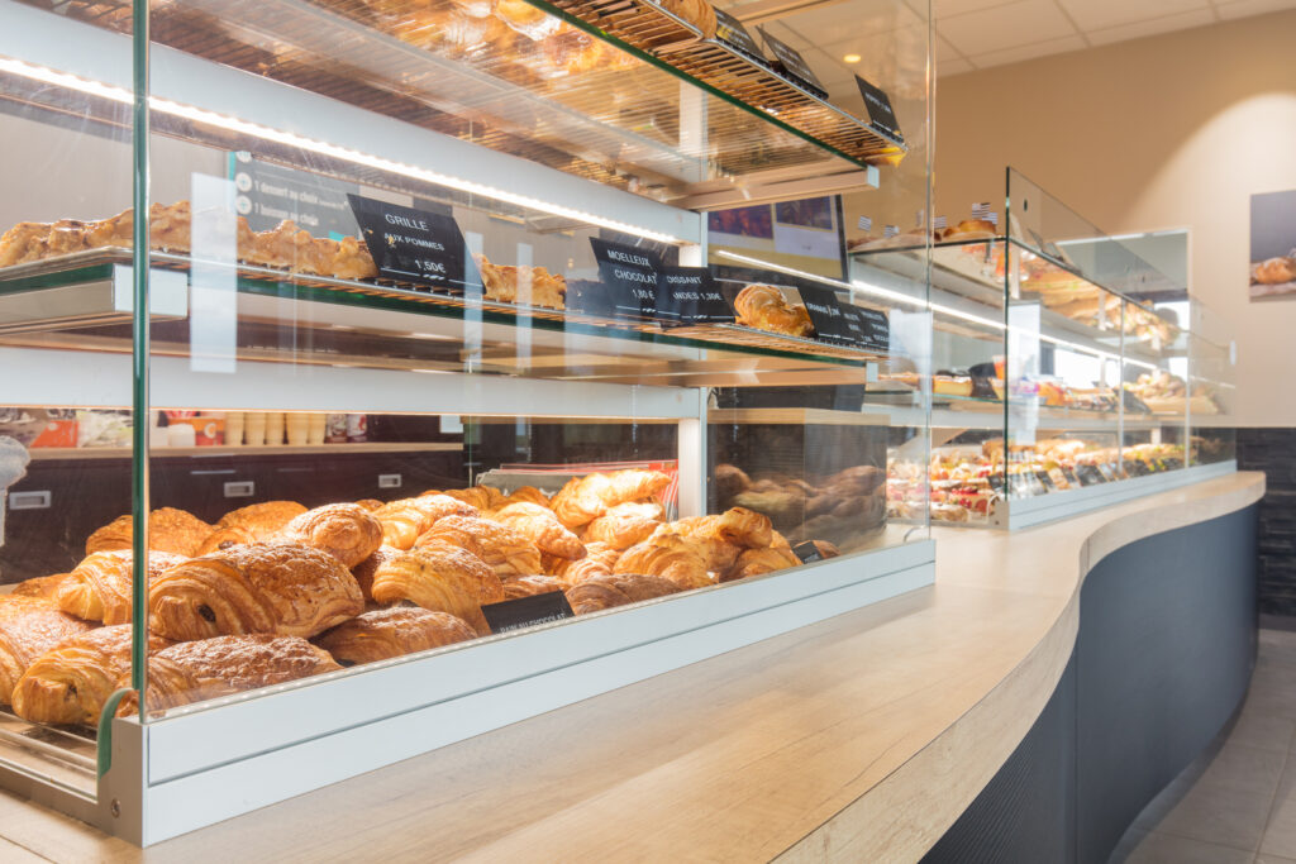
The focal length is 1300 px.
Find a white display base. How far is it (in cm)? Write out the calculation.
Pixel: (447, 696)
Endpoints: (0, 779), (933, 559)
Span in the image = sqrt((933 - 0)^2 + (779 - 559)^2) = 959 px
Physical span ≈ 69.3 cm
Distance from the camera = focal length * physical span / span in the image = 1300 * 69.3 / 959 = 93.9 cm
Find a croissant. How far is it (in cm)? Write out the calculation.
Pixel: (225, 667)
Endpoints: (119, 686), (327, 652)
Span in the image = sqrt((327 - 119)^2 + (686 - 652)^2) = 211 px
Physical span ≈ 13.8 cm
Distance from the camera = focal length * physical span / span in the image = 1300 * 13.8 / 211 = 85.0 cm
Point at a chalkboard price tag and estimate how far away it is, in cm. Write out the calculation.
Pixel: (411, 242)
Endpoints: (346, 197), (465, 273)
Span in the image = sqrt((465 - 346)^2 + (273 - 197)^2) = 141 px
Physical span ≈ 11.1 cm
Distance from the camera = focal length * physical span / span in the image = 1300 * 11.1 / 141 = 102.3 cm
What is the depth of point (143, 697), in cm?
79.1
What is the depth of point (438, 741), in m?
0.953
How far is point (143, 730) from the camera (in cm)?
78.5
